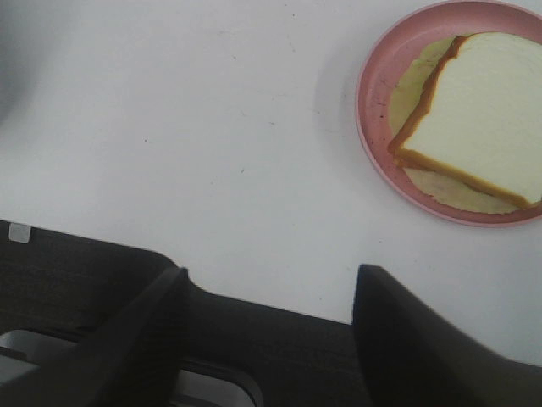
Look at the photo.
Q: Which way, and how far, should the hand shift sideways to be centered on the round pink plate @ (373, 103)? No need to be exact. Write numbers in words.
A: ten centimetres right
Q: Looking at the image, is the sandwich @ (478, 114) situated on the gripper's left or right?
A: right
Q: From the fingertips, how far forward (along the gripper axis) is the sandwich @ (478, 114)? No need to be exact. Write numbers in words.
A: twenty-three centimetres
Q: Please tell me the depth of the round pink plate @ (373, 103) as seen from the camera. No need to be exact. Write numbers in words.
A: forty centimetres
